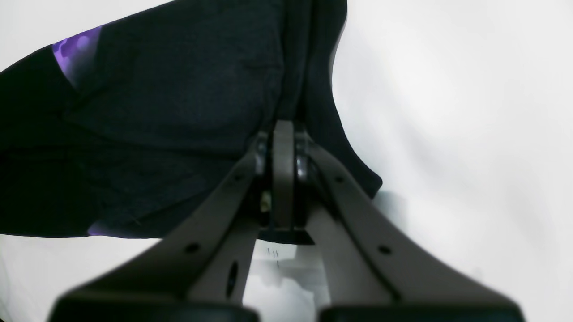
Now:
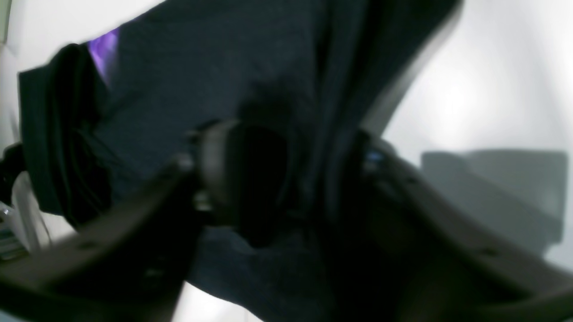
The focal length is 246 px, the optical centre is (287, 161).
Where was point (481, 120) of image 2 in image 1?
[371, 86]
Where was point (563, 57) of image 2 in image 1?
[394, 59]
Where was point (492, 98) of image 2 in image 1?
[373, 77]
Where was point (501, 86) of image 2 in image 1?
[376, 72]
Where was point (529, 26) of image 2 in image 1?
[381, 48]
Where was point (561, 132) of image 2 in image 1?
[399, 88]
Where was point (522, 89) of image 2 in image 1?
[383, 72]
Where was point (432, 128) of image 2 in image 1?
[352, 92]
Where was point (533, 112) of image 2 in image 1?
[389, 81]
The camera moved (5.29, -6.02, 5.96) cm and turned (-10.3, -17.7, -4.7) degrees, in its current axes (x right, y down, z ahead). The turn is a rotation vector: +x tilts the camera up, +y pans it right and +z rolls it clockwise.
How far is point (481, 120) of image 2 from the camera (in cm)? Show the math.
Match in image 1: (371, 86)
Lens distortion: small
Without the rotation = (371, 86) rotated by (10.3, 17.7, 4.7) degrees = (492, 27)
Disparity in y = 27 - 120 = -93 px
Pixels from centre = 27 - 161 = -134 px
Depth = (focal length * move down - pixels from centre * move ahead) / disparity = (246 * (-6.02) - (-134) * 5.96) / (-93) = (-1480.92 - (-798.64)) / (-93) = -682.28 / (-93) = 7.3 cm
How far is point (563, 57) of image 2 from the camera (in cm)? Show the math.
Match in image 1: (394, 59)
Lens distortion: too large to triangulate
Estimated depth ≈ 6.2 cm
